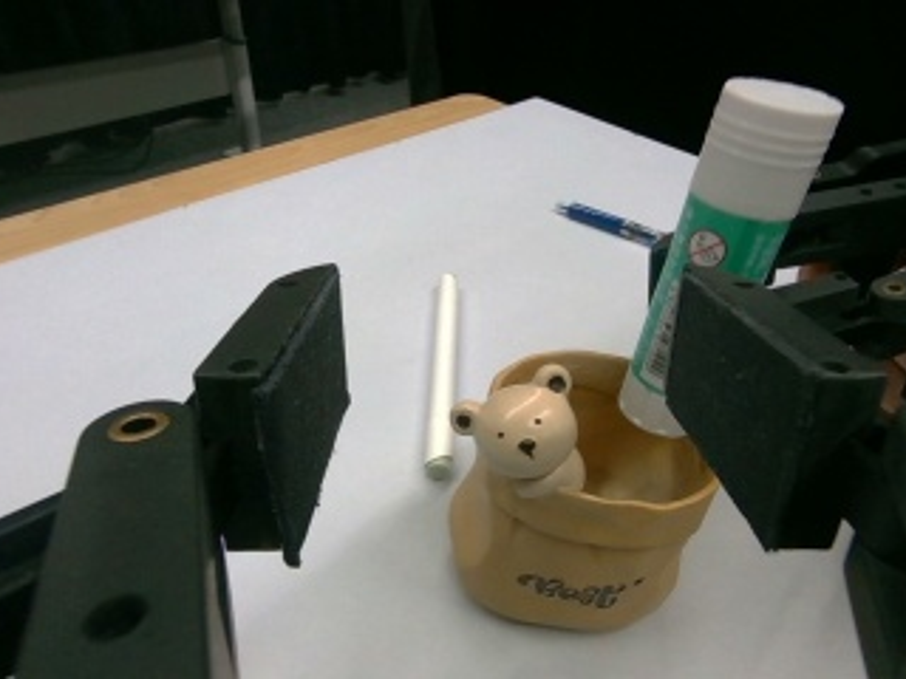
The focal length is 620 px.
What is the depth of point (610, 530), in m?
0.18
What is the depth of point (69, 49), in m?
1.78
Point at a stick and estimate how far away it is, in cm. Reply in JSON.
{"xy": [726, 241], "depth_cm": 15.2}
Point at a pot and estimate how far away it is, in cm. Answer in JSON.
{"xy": [573, 564], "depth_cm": 19.0}
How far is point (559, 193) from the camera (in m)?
0.49
